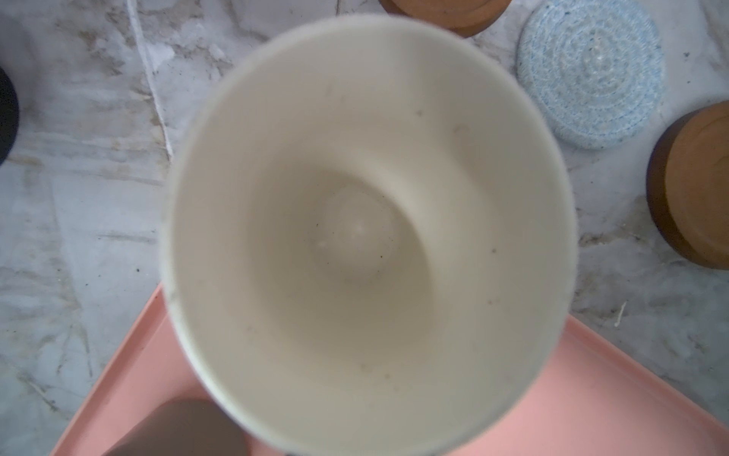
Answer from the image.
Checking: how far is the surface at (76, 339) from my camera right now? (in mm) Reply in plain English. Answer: The surface at (76, 339) lies at roughly 168 mm from the camera.
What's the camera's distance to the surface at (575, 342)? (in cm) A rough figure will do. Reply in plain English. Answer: From where the picture was taken, the surface at (575, 342) is about 17 cm away.
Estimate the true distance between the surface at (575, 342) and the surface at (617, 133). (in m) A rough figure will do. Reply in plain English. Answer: A string stretched from the surface at (575, 342) to the surface at (617, 133) would measure 0.14 m.
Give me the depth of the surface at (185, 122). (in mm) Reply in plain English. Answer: The estimated depth of the surface at (185, 122) from the camera is 174 mm.
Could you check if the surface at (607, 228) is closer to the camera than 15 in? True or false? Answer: true
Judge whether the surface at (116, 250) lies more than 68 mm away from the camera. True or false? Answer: true
